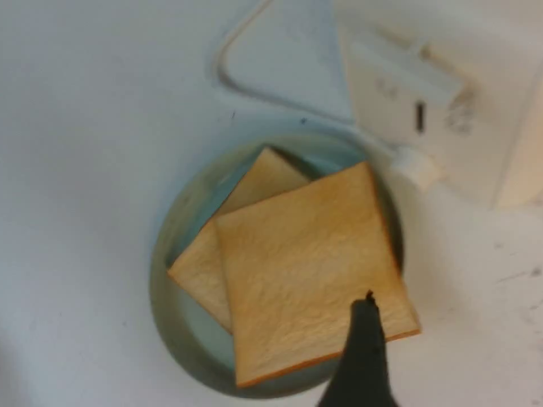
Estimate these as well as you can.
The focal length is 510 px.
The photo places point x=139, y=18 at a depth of 19.4 in.
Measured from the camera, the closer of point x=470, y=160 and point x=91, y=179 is point x=470, y=160.
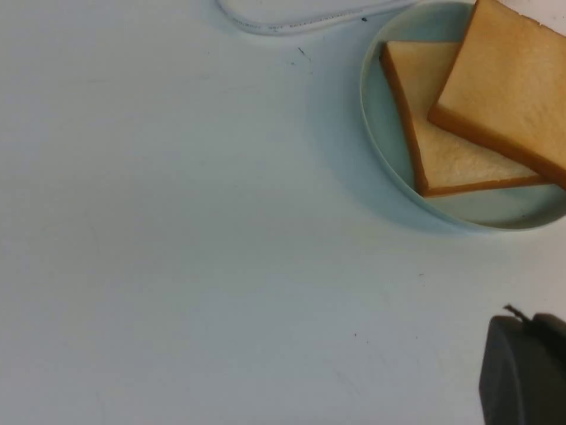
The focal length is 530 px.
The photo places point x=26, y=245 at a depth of 11.8 in.
